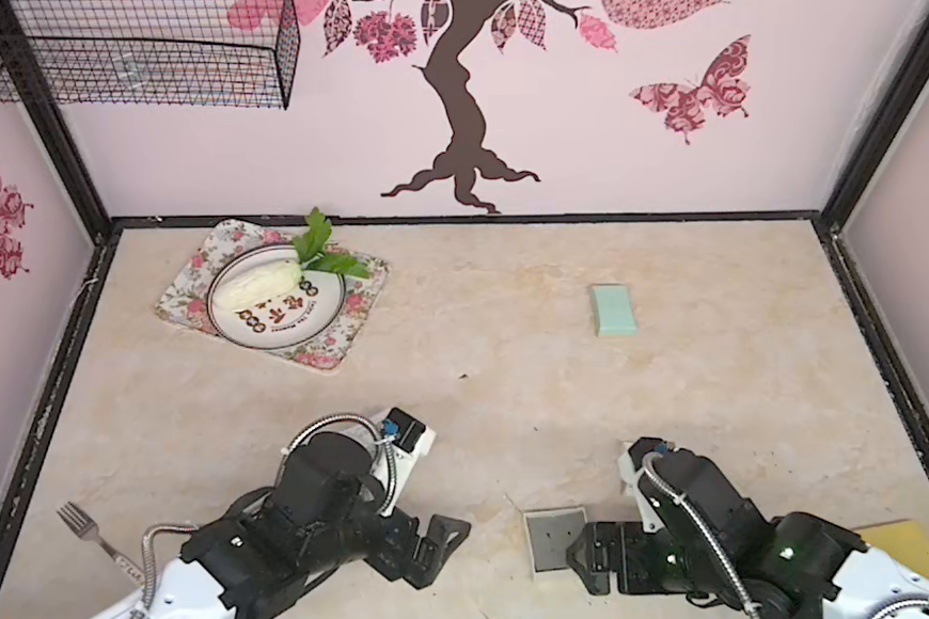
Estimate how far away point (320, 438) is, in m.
0.649
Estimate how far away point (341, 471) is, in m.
0.618
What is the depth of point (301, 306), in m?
1.112
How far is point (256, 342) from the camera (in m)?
1.057
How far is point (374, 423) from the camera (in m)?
0.675
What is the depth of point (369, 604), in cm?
85.9
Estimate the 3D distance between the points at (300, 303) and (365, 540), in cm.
48.9
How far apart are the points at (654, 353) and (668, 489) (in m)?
0.459
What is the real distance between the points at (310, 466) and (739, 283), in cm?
79.3
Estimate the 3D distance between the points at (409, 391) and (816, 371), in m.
0.552
